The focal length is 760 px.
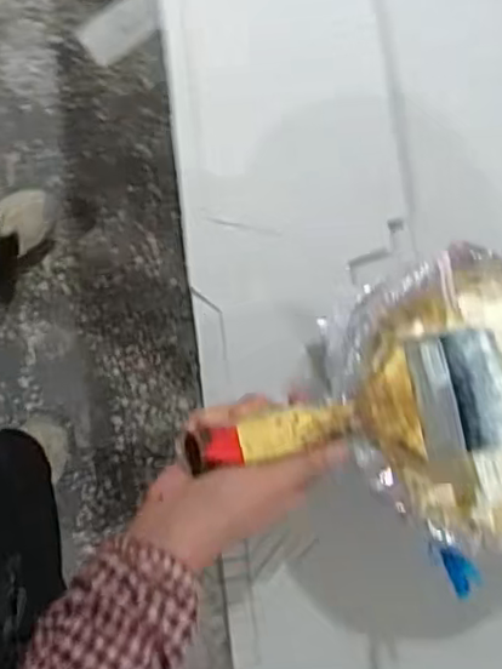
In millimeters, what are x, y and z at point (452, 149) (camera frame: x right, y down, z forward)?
(207, -193, 792)

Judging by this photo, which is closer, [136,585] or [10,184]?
[136,585]

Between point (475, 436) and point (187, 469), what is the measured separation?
18.1 centimetres

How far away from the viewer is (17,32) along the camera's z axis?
54.34 inches

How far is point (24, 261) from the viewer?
134.1cm

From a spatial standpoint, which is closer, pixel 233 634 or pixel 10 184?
pixel 233 634

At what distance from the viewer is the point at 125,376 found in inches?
54.11

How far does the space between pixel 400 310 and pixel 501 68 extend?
374 mm

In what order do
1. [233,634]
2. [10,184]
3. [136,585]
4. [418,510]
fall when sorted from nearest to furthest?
[136,585] → [418,510] → [233,634] → [10,184]

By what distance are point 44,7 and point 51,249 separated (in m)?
0.490

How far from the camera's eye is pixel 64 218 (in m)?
1.352

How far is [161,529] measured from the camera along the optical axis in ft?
1.482

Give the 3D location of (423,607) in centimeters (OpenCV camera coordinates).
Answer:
(12.8, 20.3, 64.5)

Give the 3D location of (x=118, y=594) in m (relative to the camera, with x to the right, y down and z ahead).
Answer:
(-0.073, 0.136, 0.431)

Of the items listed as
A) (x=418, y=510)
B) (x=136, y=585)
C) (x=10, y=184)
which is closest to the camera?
(x=136, y=585)

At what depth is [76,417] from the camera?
136.2cm

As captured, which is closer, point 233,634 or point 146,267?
point 233,634

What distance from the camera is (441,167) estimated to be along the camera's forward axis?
2.599 feet

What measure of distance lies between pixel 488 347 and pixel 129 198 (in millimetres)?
968

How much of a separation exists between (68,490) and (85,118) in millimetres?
675

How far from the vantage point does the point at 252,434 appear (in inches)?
18.19

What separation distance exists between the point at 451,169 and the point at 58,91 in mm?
875

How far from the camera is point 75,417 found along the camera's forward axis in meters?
1.362
